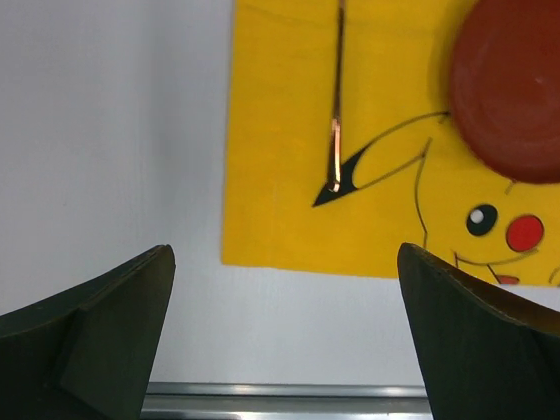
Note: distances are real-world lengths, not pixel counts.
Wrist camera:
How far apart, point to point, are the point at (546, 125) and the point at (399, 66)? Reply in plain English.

Close to 0.137m.

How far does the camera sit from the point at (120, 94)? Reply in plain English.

It's 0.299m away.

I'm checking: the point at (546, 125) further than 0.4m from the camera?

no

